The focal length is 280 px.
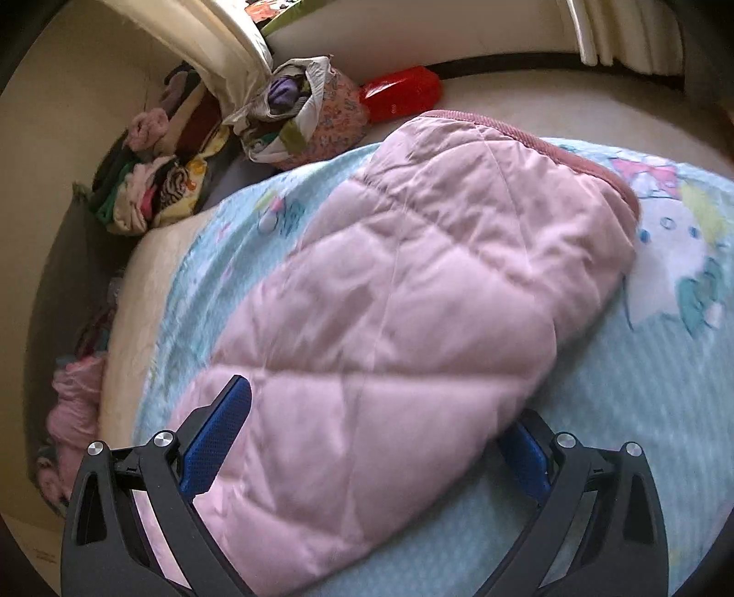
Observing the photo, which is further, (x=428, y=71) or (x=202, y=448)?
(x=428, y=71)

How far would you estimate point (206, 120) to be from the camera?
98.5cm

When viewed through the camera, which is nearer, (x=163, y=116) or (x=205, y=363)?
(x=205, y=363)

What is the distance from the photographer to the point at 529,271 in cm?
7.7

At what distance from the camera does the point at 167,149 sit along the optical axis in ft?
3.013

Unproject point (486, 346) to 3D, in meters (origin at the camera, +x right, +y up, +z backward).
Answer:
(0.034, -0.012, -0.073)

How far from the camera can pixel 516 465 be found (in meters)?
0.070

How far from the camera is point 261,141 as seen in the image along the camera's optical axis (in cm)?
97.4

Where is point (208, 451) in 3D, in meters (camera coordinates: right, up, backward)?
(-0.050, -0.048, -0.070)

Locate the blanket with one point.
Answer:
(642, 391)

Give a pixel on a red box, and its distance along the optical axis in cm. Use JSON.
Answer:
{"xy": [402, 92], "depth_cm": 88.4}

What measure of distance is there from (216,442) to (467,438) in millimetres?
80

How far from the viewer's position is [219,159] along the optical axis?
1.060 m

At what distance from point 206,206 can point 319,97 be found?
26.42 inches

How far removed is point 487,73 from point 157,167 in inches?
61.72

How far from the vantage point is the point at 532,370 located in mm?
68

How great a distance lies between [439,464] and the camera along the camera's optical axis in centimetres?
7.0

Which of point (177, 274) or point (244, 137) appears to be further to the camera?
point (244, 137)
